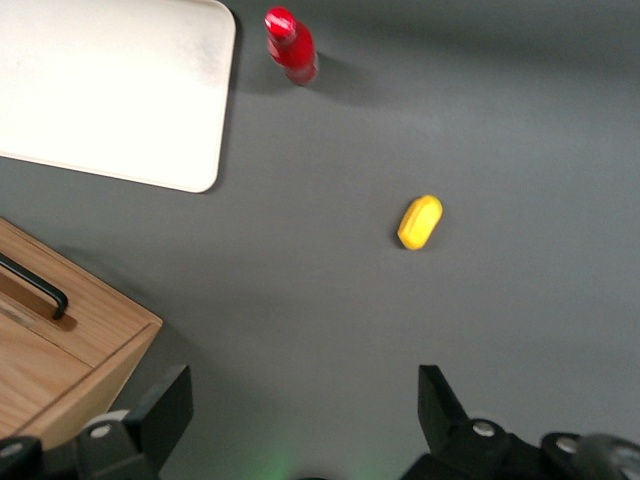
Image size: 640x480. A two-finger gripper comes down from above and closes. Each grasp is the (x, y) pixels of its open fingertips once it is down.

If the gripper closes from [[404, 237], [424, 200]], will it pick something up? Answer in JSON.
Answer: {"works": false, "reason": "too_narrow"}

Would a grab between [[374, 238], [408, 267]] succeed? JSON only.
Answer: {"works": false, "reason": "misses"}

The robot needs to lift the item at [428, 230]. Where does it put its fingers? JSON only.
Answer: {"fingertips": [[398, 206], [435, 232]]}

